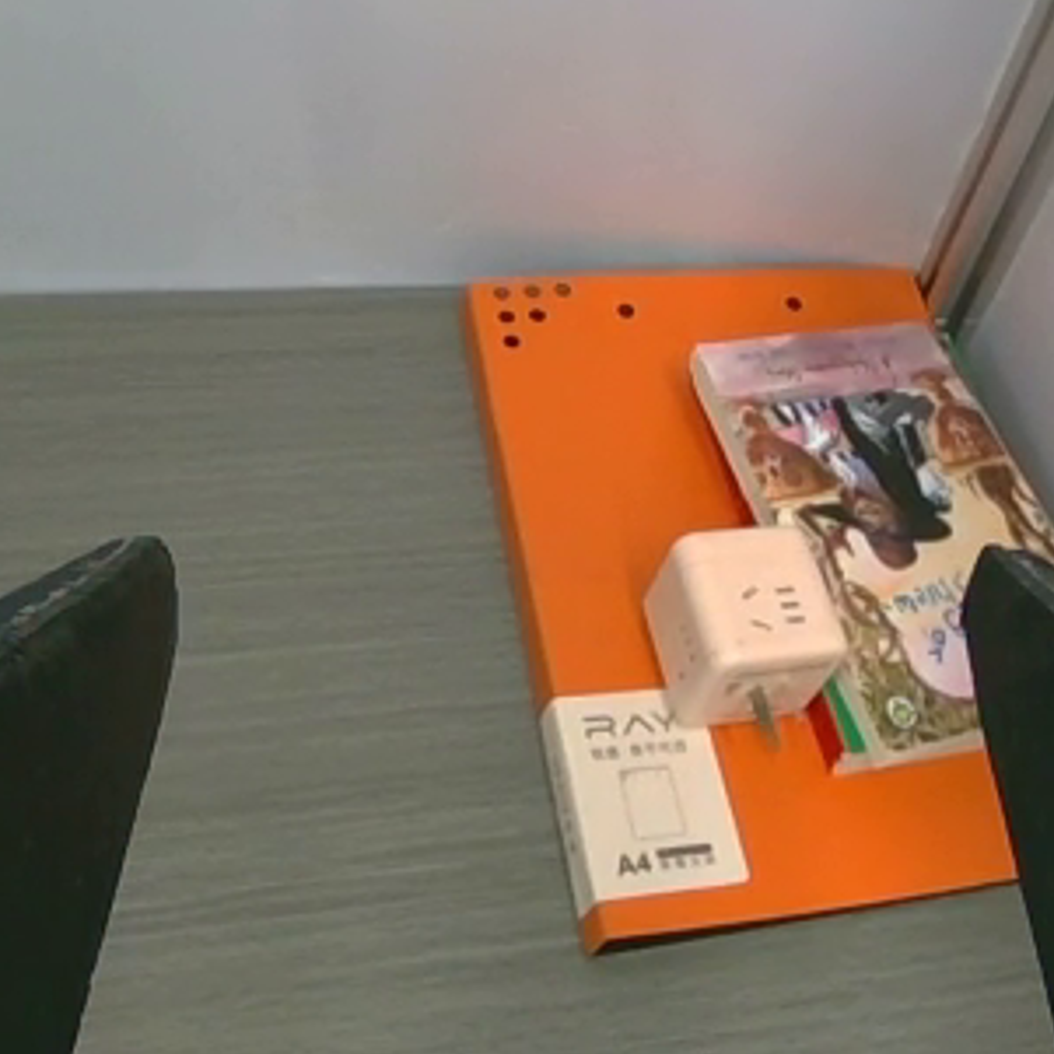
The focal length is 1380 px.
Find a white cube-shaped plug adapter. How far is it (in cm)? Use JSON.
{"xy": [744, 628], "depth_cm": 50.0}
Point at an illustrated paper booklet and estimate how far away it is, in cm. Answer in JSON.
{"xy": [884, 523], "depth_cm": 57.6}
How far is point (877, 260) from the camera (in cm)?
71.0
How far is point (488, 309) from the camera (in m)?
0.647
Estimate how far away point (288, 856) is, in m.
0.498
